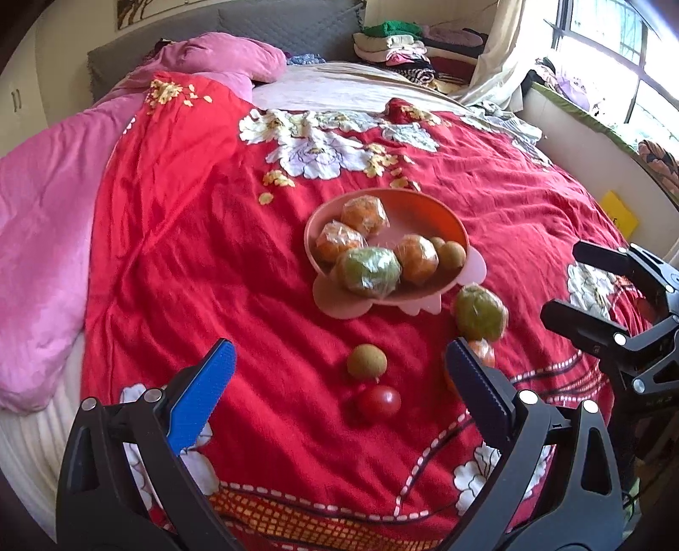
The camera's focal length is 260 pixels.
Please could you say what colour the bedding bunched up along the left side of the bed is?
Pink
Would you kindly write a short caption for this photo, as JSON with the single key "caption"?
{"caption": "A bowl of wrapped fruit on a red floral bedspread, with robot grippers in the foreground"}
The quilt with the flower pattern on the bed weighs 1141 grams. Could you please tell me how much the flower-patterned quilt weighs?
The flower-patterned quilt weighs 1141 grams.
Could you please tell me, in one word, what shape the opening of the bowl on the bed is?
Round
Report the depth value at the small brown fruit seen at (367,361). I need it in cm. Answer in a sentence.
The small brown fruit seen at (367,361) is at a depth of 16.3 cm.
